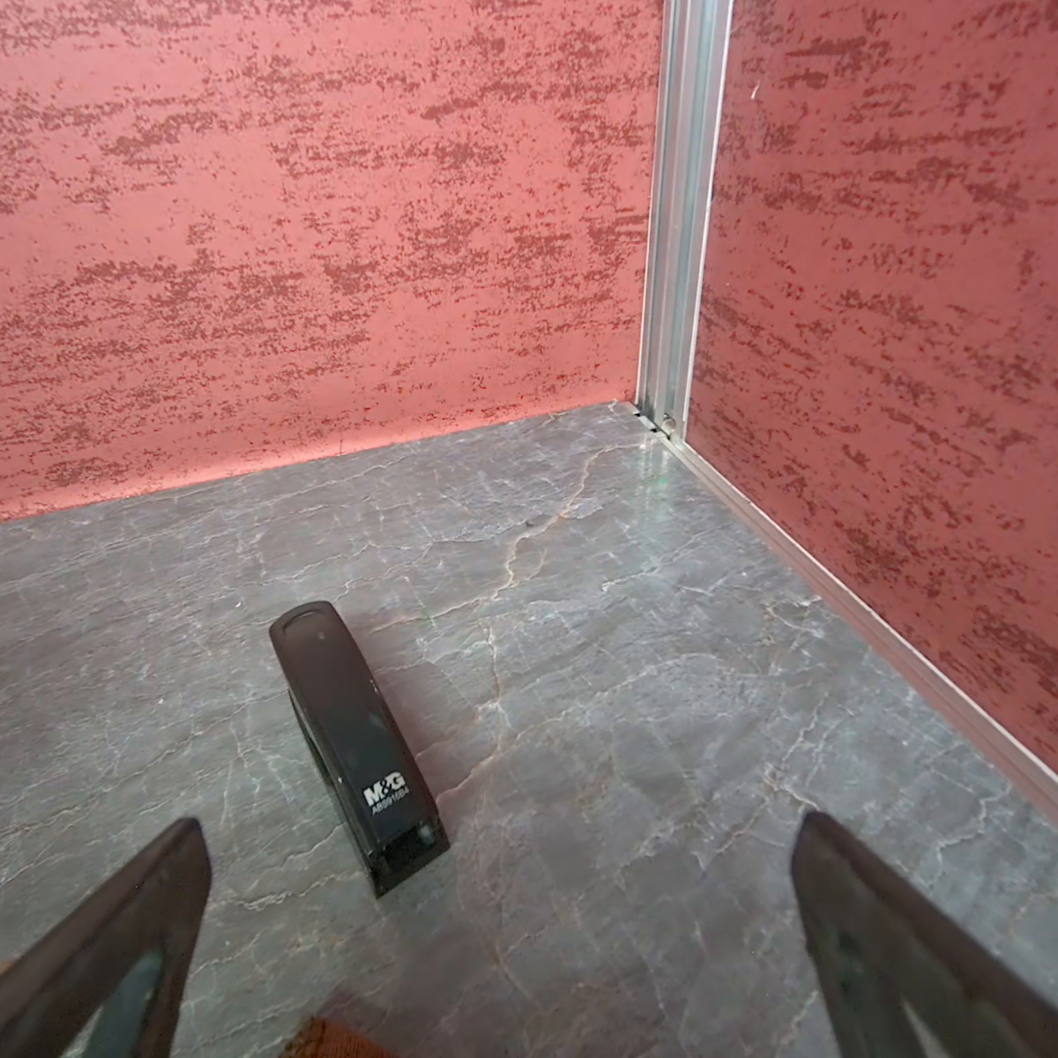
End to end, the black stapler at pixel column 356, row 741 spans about eleven centimetres.
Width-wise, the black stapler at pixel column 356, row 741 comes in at three centimetres.
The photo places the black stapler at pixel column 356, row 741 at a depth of twenty-one centimetres.
